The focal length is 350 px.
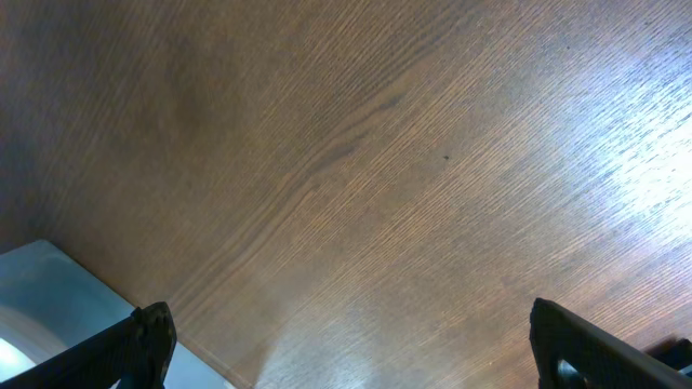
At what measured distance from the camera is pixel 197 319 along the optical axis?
1.242 feet

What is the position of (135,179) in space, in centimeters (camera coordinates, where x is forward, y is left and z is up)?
(32.8, 19.5, 1.2)

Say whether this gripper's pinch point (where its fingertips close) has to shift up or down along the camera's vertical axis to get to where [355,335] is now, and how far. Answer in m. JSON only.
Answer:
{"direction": "down", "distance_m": 0.108}

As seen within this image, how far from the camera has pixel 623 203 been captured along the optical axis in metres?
0.266

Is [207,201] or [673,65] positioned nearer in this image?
[673,65]

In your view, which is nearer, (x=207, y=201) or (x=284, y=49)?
(x=284, y=49)

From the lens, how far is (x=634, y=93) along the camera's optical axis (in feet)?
0.784

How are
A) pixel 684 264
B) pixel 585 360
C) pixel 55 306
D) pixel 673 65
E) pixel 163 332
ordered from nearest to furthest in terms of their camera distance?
1. pixel 585 360
2. pixel 163 332
3. pixel 673 65
4. pixel 684 264
5. pixel 55 306

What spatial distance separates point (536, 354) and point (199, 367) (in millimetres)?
402

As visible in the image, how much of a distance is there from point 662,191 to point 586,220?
0.174ft

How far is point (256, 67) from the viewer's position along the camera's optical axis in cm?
27.3

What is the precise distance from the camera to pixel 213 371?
0.403m

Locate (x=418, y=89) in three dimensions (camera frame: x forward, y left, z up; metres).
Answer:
(0.260, -0.056, 0.077)

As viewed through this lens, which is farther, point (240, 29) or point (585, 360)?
point (240, 29)

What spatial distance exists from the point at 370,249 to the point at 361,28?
180 millimetres

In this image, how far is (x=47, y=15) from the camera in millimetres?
286

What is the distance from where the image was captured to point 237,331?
1.231 ft

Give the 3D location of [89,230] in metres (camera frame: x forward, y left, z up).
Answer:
(0.359, 0.262, -0.039)

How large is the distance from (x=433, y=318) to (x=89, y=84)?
1.221 ft

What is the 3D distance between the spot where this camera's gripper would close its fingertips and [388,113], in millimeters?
203

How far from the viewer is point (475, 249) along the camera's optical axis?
0.977 feet

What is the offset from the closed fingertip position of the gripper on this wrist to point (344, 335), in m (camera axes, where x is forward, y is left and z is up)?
(0.259, -0.002, -0.109)

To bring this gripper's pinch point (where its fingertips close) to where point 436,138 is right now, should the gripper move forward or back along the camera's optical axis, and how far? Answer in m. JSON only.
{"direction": "forward", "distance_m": 0.176}

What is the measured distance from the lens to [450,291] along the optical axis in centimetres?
31.6

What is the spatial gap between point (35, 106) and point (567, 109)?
1.469 ft

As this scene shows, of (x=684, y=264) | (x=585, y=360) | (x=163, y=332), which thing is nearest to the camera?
(x=585, y=360)

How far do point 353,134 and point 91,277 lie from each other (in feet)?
1.067
